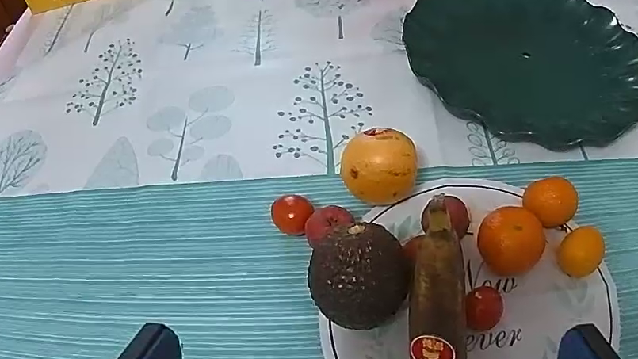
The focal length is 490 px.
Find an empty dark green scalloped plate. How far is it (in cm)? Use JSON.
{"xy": [529, 59], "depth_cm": 43.5}
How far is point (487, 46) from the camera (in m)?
0.444
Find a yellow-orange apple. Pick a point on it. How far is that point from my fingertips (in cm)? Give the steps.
Where the fingertips would meet: at (363, 322), depth ≈ 13.1 cm
Yellow-orange apple: at (379, 163), depth ≈ 31.9 cm
Forward = object depth - fingertip depth = 31.9 - 13.1 = 18.8 cm
Right of the fingertips ≈ 1.0 cm
Down from the fingertips ≈ -5.6 cm
Total distance = √(forward² + right² + down²) = √(18.8² + 1.0² + (-5.6)²) = 19.6 cm
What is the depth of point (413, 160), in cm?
32.6
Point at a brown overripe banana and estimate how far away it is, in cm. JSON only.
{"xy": [434, 341], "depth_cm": 26.3}
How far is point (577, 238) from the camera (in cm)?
30.8
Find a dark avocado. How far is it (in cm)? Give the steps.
Pixel: (358, 275)
Edges: (355, 329), (362, 223)
Size in the image = √((362 - 355)² + (329 - 223)²) = 106 px
Physical size ≈ 6.1 cm
Distance from the camera = focal length × physical size / size in the image = 490 × 6.1 / 106 = 28.2 cm
